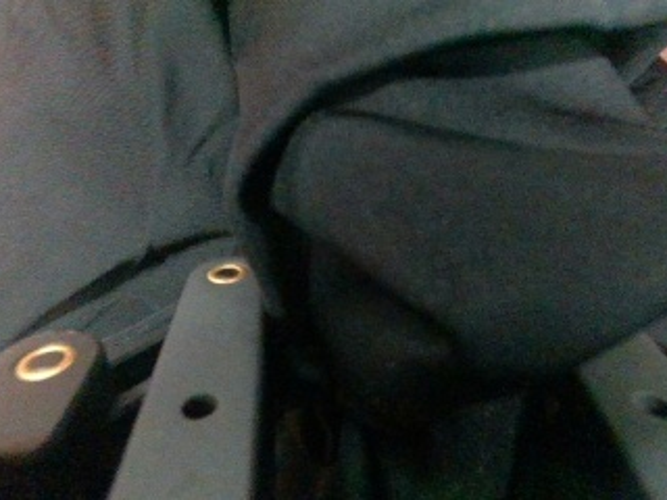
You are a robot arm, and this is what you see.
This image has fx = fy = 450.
Depth of the spot at x=392, y=82 from the viewer?
Answer:
Roughly 64 mm.
depth from camera for the dark cloth located at x=480, y=209
Answer:
Roughly 59 mm.
Report the depth value at the spot at x=399, y=113.
Answer:
Roughly 65 mm.
How far is the dark cloth located at x=480, y=209 away from the spot at x=399, y=113?
Answer:
Roughly 18 mm.
How far away from the viewer does the spot at x=555, y=90 sit?
Answer:
Roughly 63 mm.
